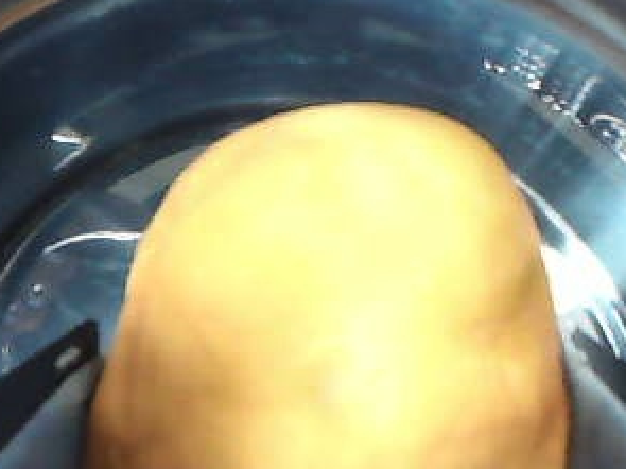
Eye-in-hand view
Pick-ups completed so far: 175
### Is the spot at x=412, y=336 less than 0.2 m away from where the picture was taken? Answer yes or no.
yes

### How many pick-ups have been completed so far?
So far, 175 pick-ups have been completed.

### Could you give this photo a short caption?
A smooth, yellowish rounded object seen up close against a shiny blue-grey dish.

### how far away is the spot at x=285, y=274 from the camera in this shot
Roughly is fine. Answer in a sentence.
Looking through the camera, the spot at x=285, y=274 is about 0.10 m away.

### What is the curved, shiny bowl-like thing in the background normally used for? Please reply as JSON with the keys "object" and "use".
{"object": "shiny bowl-like container", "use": "holding food or other items"}

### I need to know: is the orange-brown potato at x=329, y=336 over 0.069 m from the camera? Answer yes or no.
yes

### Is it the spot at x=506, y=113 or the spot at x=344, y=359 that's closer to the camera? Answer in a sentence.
Measured from the camera, the closer of the spot at x=506, y=113 and the spot at x=344, y=359 is the spot at x=344, y=359.

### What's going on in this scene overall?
A large, rounded yellow-tan object fills the middle of the view, with bright light falling on it. Behind it is a shiny, curved blue-grey surface that looks like a bowl or pan, and dark gripper tips show at the left and right edges.

